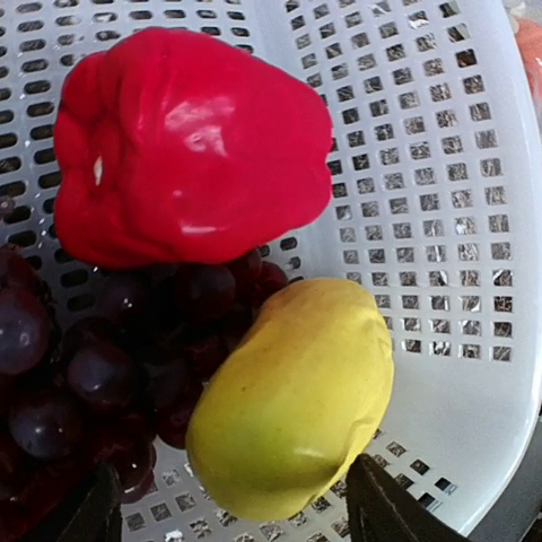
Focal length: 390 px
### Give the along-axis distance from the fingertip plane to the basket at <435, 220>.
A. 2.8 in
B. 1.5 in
A

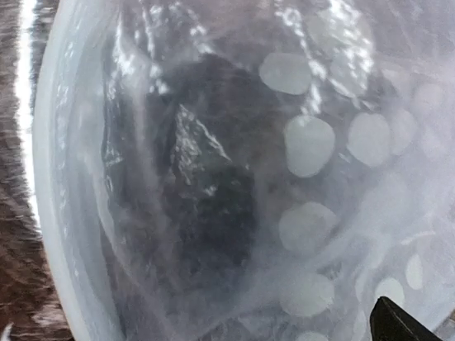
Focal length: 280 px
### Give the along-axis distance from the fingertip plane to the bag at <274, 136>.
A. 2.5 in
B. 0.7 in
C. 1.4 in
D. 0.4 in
A

